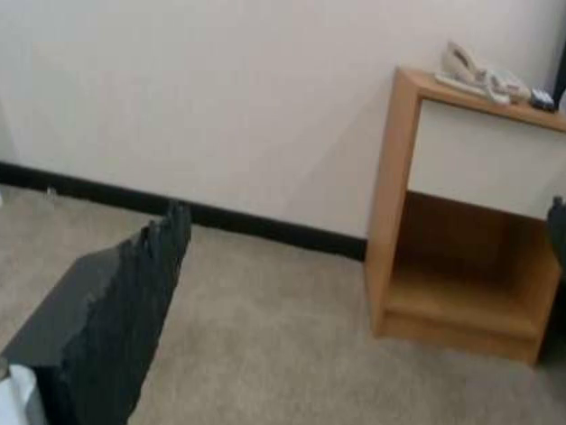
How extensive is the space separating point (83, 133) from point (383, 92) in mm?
825

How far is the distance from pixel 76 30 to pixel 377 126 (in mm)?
810

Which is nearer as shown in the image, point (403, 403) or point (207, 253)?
point (403, 403)

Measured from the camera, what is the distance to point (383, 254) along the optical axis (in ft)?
3.30

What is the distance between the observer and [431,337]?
39.06 inches

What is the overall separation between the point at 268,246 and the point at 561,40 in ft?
2.94

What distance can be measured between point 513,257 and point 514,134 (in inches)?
13.19

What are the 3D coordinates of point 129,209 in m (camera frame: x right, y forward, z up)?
(-0.431, 1.319, 0.005)

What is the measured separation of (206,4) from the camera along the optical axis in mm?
1158

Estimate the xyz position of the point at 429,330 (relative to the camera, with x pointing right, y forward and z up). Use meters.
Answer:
(0.341, 0.989, -0.206)

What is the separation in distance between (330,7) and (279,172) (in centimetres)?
35.8

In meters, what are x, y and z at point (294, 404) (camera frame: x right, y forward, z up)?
(0.024, 0.813, -0.267)

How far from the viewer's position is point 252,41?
1168mm

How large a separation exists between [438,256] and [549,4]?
22.51 inches

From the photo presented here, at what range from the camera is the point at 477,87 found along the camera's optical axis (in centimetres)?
91.2

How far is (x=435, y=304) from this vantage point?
1.00 meters

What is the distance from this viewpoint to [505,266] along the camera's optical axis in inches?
43.53

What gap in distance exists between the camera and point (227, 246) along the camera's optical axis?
1237 mm

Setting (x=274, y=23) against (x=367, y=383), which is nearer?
(x=367, y=383)

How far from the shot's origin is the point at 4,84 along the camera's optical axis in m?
1.28
